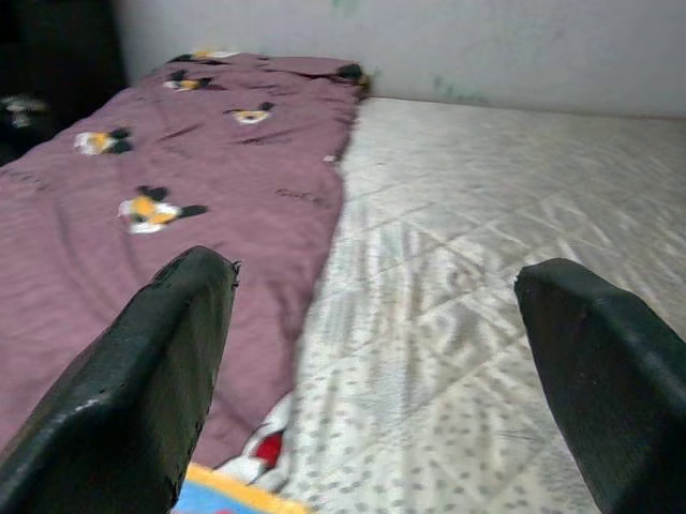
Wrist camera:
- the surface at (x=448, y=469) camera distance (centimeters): 38
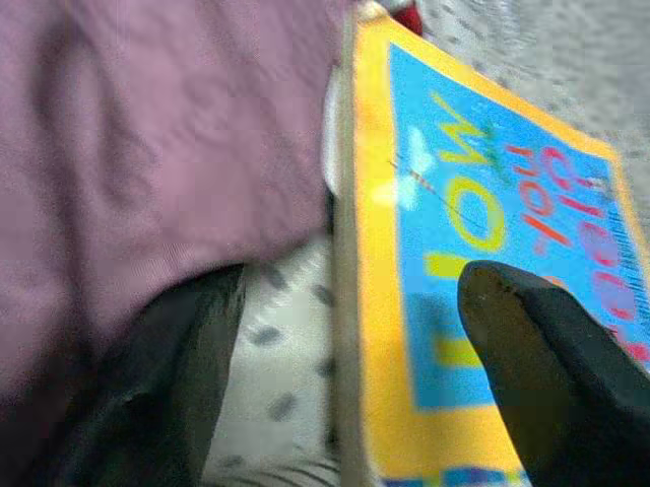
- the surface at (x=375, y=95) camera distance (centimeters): 14
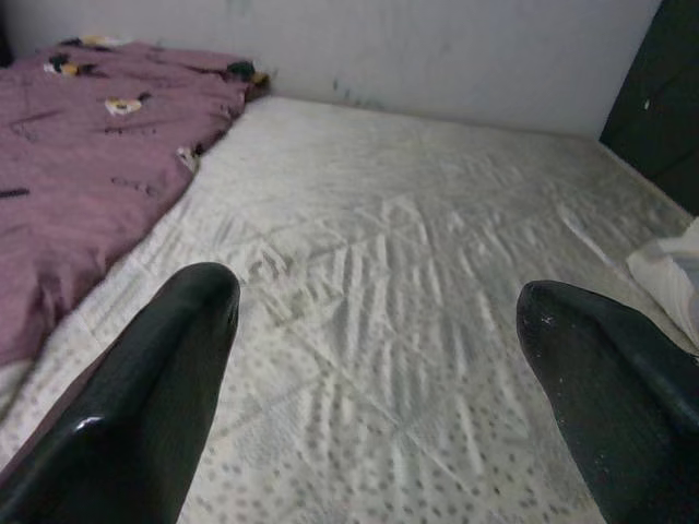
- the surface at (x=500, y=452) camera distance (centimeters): 45
